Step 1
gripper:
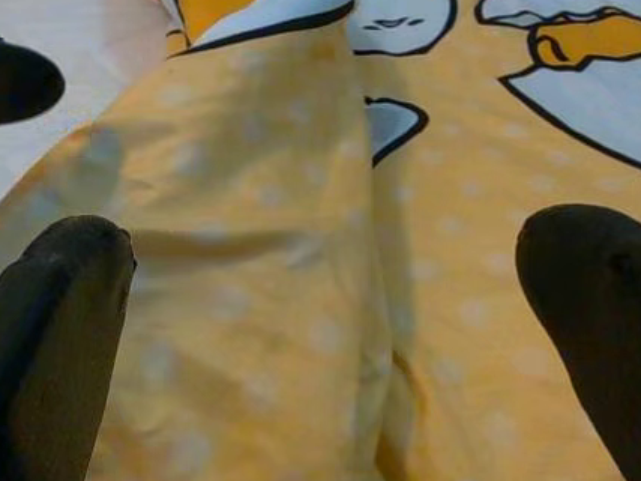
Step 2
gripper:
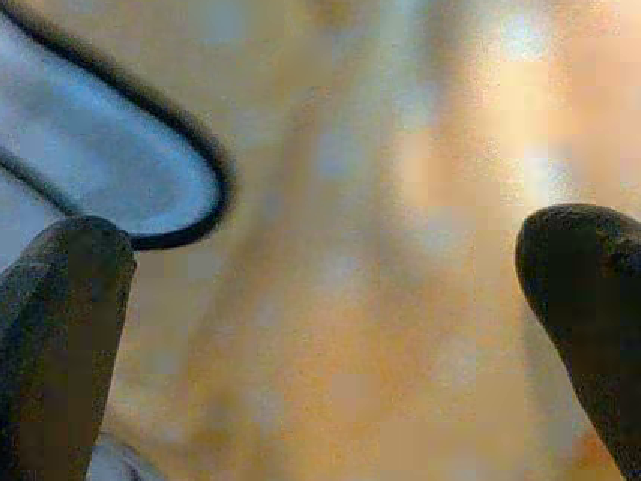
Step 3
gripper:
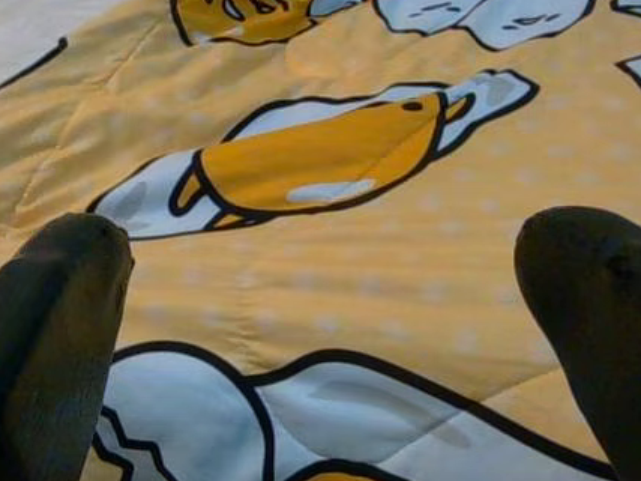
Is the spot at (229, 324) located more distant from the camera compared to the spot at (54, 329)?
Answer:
Yes
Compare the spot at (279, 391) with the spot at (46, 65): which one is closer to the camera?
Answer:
The spot at (279, 391)
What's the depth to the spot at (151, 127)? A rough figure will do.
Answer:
0.39 m
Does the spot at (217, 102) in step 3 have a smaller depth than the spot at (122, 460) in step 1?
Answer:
No
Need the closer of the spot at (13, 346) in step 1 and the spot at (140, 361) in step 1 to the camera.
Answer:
The spot at (13, 346) in step 1
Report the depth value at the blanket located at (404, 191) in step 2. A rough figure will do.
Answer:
0.13 m
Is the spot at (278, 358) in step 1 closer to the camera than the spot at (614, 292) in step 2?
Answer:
No
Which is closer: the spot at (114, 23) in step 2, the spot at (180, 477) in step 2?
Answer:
The spot at (114, 23) in step 2
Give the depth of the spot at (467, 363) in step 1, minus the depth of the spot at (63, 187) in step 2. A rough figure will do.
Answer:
0.07 m
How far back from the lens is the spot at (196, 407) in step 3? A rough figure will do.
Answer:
0.29 m
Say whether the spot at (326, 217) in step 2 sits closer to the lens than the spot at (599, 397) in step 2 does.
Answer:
No
